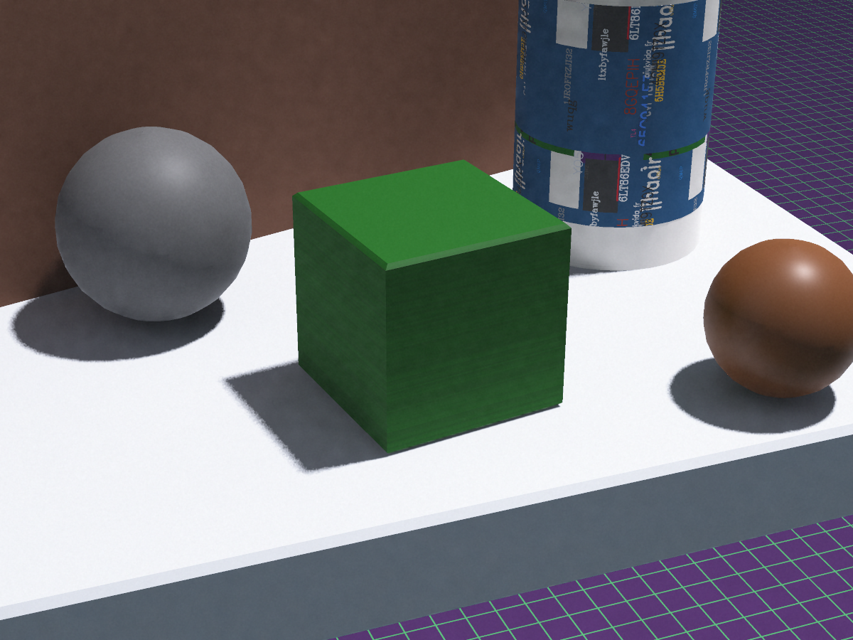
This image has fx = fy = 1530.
Input: Which is farther out, the ball located at (153, 224) or the point at (15, 611)?
Output: The ball located at (153, 224).
Input: Length of the straight line joining the cube located at (431, 301) and the ball located at (153, 224) in centimetres?
Output: About 9.1 centimetres.
Input: Let me know whether the cube located at (431, 301) is farther from the camera than 50 centimetres. (Y/N)
Output: N.
Input: How much further from the lens than the point at (301, 582) is the point at (161, 392) in centimetres?
Output: About 6.0 centimetres.
Input: What is the distance between the camera and the point at (370, 393) in centimetres?
Output: About 38.9 centimetres.
Input: Measure the point at (415, 215) to the point at (370, 393), straight line. In centimetres, please.
Output: About 4.7 centimetres.
Input: How much is the distance from the point at (15, 611) to the point at (161, 392) in centimetres?
Output: About 9.6 centimetres.
